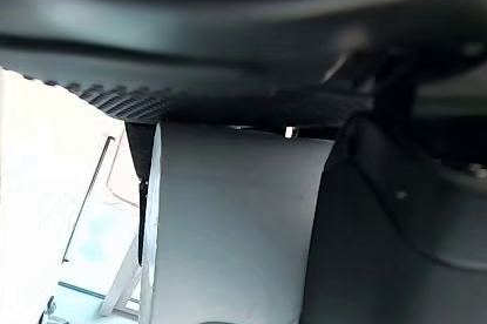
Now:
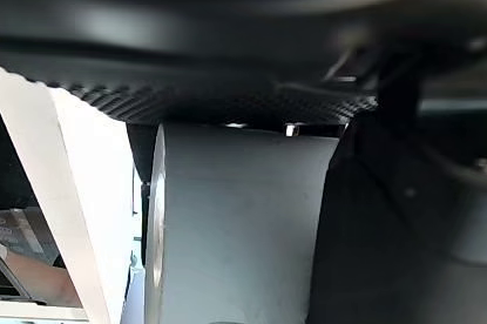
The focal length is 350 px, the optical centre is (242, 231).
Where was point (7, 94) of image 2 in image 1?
out of view
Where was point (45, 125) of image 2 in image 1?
out of view
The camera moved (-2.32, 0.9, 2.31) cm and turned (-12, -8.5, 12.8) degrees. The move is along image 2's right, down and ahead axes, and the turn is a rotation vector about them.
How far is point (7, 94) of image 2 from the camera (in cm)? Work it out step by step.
Same point in image 1: out of view, so can't triangulate
Estimated depth: about 23.6 cm
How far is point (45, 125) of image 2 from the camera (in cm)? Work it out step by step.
Same point in image 1: out of view, so can't triangulate
Estimated depth: about 26.2 cm
